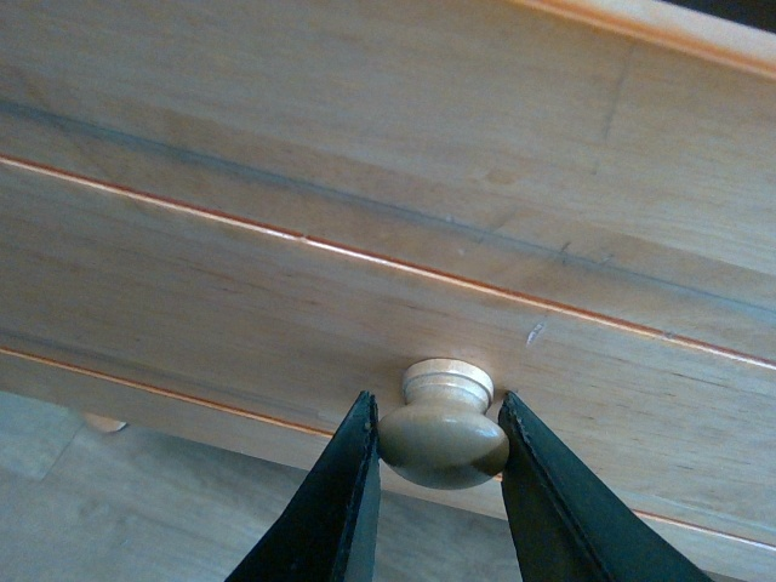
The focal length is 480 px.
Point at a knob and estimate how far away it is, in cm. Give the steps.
Location: (440, 441)
Endpoints: (443, 359), (443, 488)
Size in pixels = 488 - 359 = 129 px
Actual size ≈ 2.3 cm
Depth = focal length · actual size / size in pixels = 480 · 2.3 / 129 = 8.6 cm
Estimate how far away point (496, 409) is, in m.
0.10
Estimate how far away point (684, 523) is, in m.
0.13
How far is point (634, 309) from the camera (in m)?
0.08
